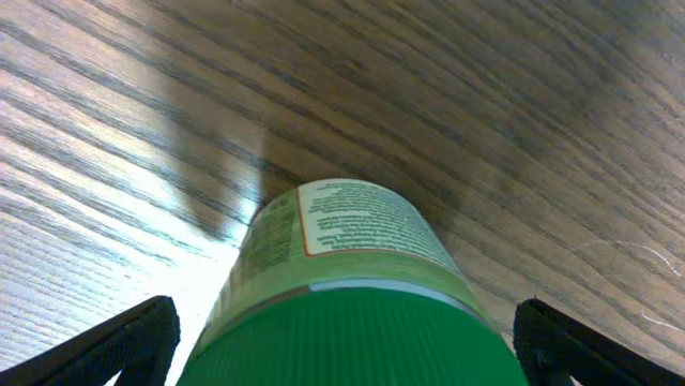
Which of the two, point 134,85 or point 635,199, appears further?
point 635,199

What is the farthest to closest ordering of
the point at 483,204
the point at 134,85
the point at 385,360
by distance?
the point at 483,204
the point at 134,85
the point at 385,360

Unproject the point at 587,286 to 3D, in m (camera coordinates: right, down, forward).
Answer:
(0.097, 0.037, 0.137)

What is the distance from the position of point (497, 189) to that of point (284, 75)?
0.080 metres

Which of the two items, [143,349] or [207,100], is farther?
[207,100]

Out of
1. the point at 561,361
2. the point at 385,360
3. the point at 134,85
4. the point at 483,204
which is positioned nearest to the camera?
the point at 385,360

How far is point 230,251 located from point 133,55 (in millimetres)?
67

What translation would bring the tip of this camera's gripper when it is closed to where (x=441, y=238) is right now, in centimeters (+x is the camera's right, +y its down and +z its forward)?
(3.6, -1.8, 2.9)

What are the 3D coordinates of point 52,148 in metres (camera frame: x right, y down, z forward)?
(-0.089, -0.014, 0.105)

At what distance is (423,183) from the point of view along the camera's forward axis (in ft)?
0.385

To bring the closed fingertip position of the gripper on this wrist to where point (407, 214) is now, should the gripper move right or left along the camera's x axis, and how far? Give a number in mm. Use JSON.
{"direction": "right", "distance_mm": 20}

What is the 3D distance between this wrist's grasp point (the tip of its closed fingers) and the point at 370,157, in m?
0.050

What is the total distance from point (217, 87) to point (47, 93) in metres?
0.049

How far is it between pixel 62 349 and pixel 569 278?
0.518ft

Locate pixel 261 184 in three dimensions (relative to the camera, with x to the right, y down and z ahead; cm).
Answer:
(-2.7, -0.3, 11.3)

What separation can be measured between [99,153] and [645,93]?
0.176 meters

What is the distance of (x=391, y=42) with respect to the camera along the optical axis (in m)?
0.102

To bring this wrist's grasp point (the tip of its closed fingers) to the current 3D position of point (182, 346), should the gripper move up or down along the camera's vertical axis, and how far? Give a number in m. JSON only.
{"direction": "down", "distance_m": 0.025}

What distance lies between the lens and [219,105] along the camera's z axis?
4.10 inches

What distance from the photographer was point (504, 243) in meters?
0.128

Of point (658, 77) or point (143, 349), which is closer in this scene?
point (143, 349)

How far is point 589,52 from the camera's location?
0.107 meters

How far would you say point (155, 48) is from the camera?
0.321ft

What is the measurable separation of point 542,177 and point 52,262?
0.170 metres

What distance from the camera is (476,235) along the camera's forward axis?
126mm

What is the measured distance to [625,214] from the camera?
12.7 centimetres

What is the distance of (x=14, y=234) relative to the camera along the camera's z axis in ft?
0.370
